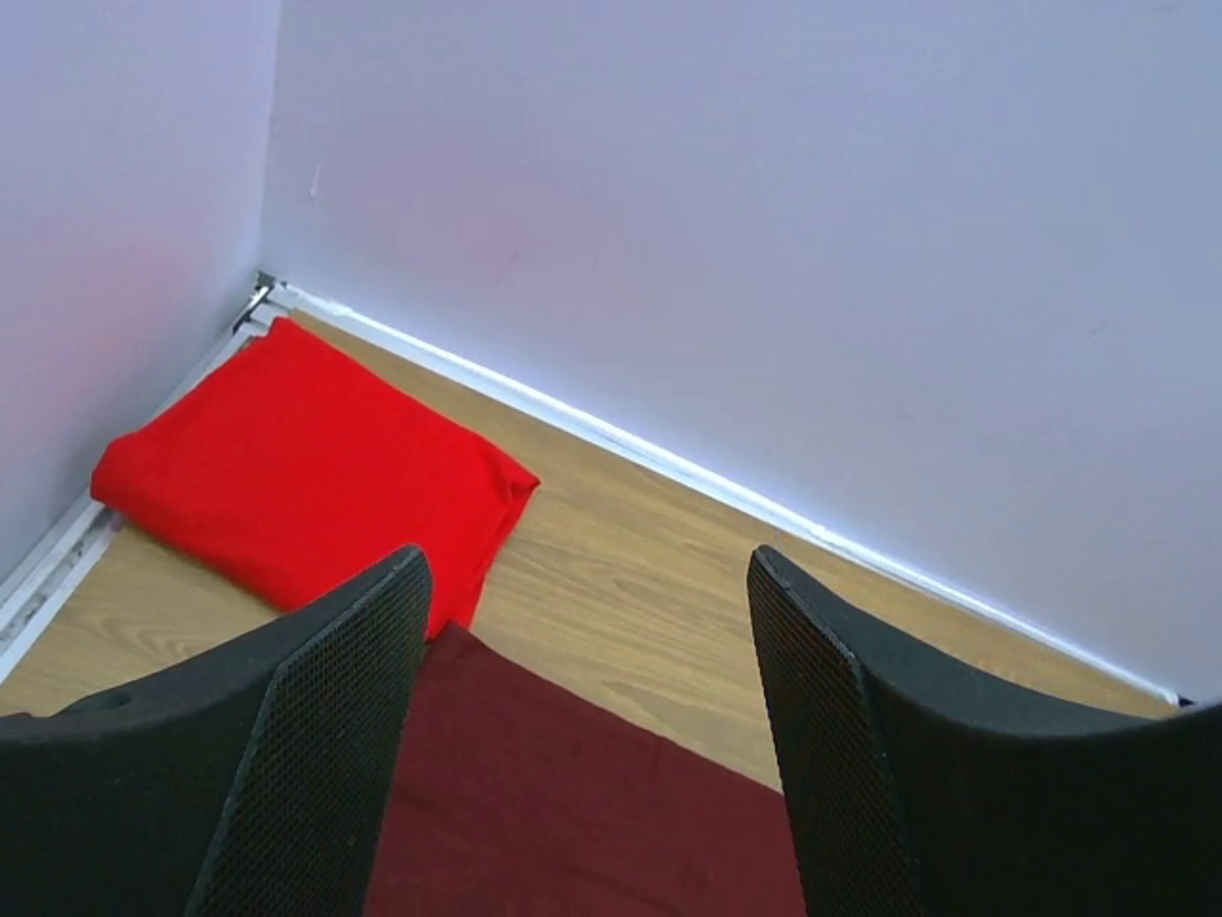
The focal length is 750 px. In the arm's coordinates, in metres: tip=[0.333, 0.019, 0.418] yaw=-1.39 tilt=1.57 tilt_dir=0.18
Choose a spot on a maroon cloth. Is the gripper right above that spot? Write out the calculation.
Maroon cloth: pixel (537, 803)
Going straight down, the gripper lands at: (314, 905)
Offset right in the image ≈ 0.130 m
Offset up in the image ≈ 0.072 m
Image right, in the arm's axes = (cos(yaw), sin(yaw)) = (cos(-1.39), sin(-1.39)) = (0.180, -0.984)
Image up, in the arm's axes = (-sin(yaw), cos(yaw)) = (0.984, 0.180)
Move = offset right × image right + offset up × image up = 0.130 × (0.180, -0.984) + 0.072 × (0.984, 0.180) = (0.094, -0.115) m
New position = tip + move = (0.333, 0.019) + (0.094, -0.115) = (0.427, -0.096) m
Length of the move = √(0.094² + (-0.115)²) = 0.149 m
Lined up (within 0.02 m)? 0.149 ≥ 0.02, so no
